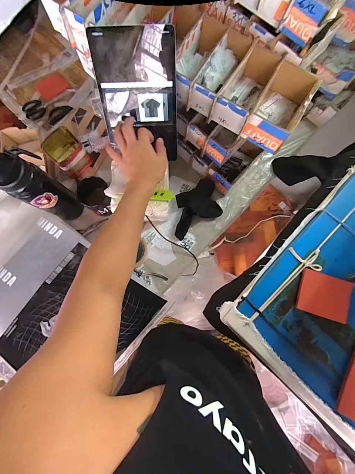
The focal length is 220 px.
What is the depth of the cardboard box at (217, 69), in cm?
48.6
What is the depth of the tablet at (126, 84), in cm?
47.0
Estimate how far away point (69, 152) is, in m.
0.576
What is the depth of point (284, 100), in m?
0.438
